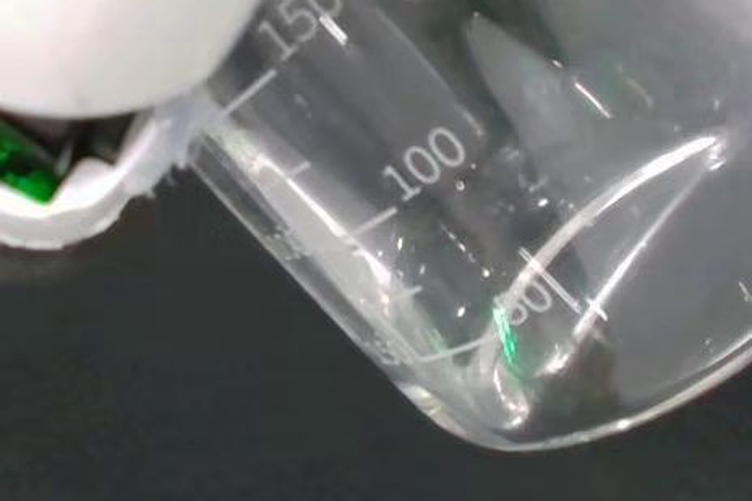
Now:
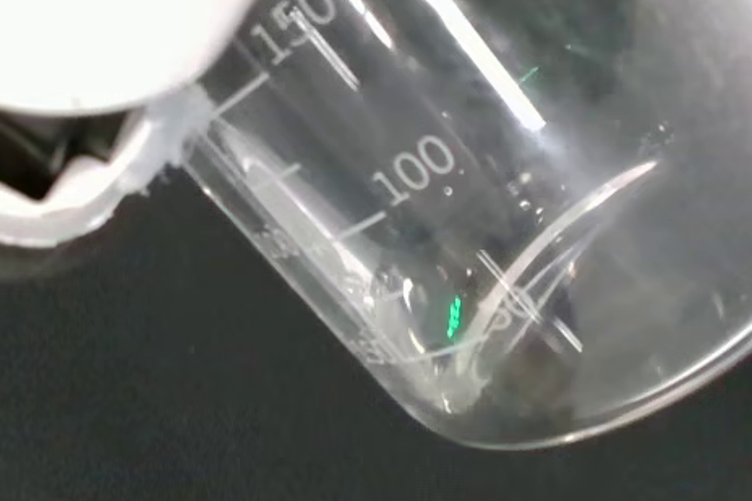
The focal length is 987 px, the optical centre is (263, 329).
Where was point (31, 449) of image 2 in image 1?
out of view
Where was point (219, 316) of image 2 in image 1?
[214, 373]
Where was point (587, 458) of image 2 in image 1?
[636, 478]
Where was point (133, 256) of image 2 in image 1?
[119, 324]
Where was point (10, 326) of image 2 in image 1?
[1, 407]
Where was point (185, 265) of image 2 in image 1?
[173, 325]
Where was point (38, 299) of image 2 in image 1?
[27, 376]
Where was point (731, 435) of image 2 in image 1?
out of view
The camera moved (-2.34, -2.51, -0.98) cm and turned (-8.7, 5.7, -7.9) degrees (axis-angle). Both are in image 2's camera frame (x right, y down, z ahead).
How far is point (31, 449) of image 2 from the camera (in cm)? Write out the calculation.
Same point in image 1: out of view, so can't triangulate
Depth: about 22.8 cm
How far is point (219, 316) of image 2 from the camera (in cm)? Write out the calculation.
Same point in image 1: (214, 373)
Lens distortion: small
Without the rotation = (214, 373) rotated by (8.7, -5.7, 7.9) degrees = (119, 209)
Disparity in y = 209 - 316 = -107 px
Pixels from centre = 209 - 329 = -120 px
Depth = (focal length * move down - pixels from centre * move ahead) / disparity = (987 * (-2.51) - (-120) * (-0.98)) / (-107) = (-2477.37 - 117.6) / (-107) = -2594.97 / (-107) = 24.3 cm
